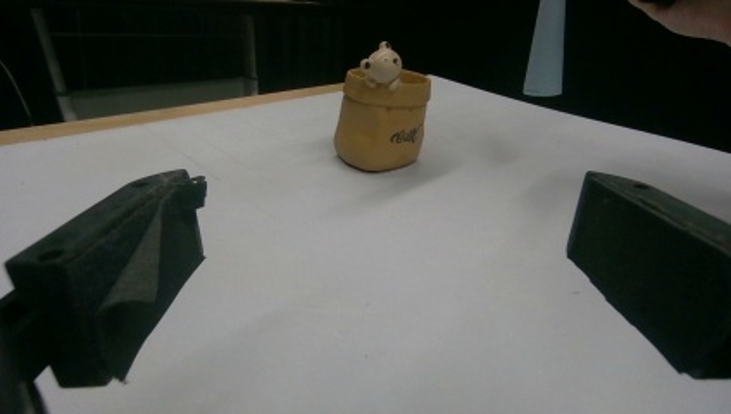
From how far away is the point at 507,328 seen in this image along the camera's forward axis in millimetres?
196

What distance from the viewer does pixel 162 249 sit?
0.075m

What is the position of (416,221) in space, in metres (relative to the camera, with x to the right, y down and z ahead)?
(0.037, 0.011, 0.278)

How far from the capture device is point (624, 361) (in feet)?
0.603

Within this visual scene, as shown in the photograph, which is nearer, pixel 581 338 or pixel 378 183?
pixel 581 338

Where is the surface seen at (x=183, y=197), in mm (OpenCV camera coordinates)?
(-40, -2, 82)

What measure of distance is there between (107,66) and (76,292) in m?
1.795

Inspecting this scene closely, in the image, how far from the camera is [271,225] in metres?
0.256

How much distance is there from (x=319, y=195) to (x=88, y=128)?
257 mm

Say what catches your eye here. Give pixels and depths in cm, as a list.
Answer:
- brush handle (545, 47): 29.7 cm

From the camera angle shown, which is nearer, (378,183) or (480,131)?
(378,183)

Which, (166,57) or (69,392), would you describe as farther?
(166,57)

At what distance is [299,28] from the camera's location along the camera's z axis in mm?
1814

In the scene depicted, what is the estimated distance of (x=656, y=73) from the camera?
0.570m

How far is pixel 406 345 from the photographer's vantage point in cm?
18.0

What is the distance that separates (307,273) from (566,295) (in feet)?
0.506

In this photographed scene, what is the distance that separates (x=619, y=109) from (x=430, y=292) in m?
0.594

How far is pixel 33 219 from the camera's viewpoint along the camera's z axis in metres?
0.235
